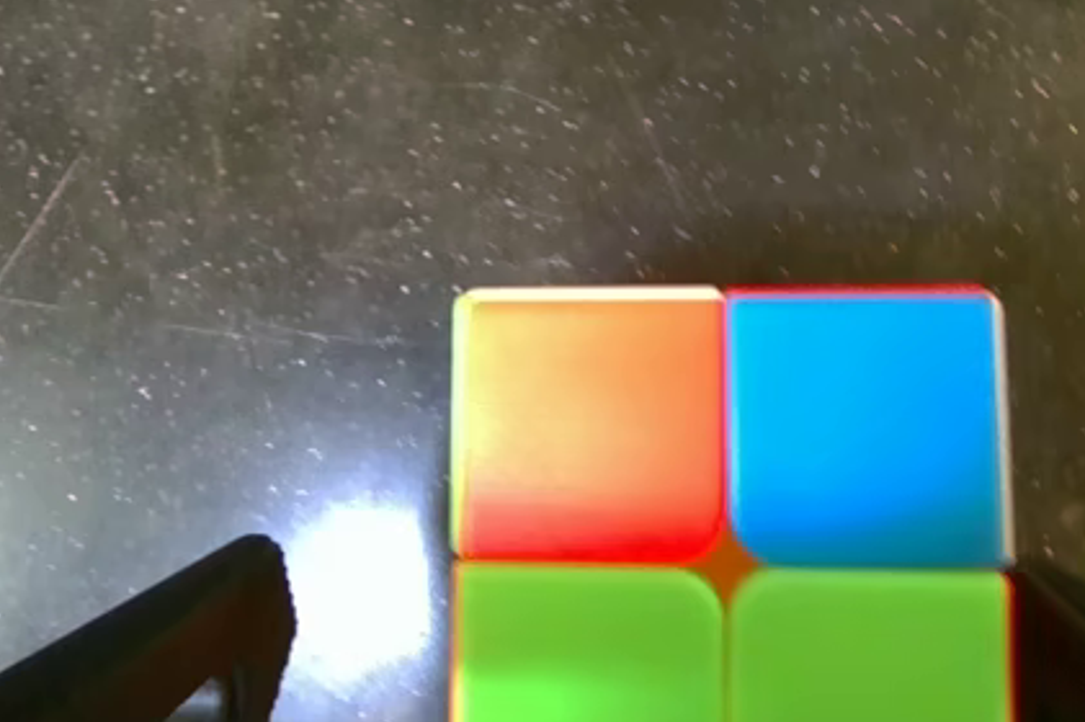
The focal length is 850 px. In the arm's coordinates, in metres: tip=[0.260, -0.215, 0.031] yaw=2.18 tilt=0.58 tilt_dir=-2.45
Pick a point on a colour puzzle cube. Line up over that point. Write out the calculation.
Colour puzzle cube: pixel (728, 527)
Where the gripper would land: (642, 561)
Error right in the picture ≈ 0.009 m
Error up in the picture ≈ 0.009 m
Picture right, in the arm's axes = (cos(yaw), sin(yaw)) = (cos(2.18), sin(2.18)) = (-0.572, 0.820)
Picture up, in the arm's axes = (-sin(yaw), cos(yaw)) = (-0.820, -0.572)
Move = error right * picture right + error up * picture up = 0.009 * (-0.572, 0.820) + 0.009 * (-0.820, -0.572) = (-0.013, 0.002) m
New position = tip + move = (0.260, -0.215) + (-0.013, 0.002) = (0.247, -0.213) m
Length of the move = sqrt((-0.013)^2 + 0.002^2) = 0.013 m
Lined up before moving (within 0.02 m)? 0.013 < 0.02, so yes
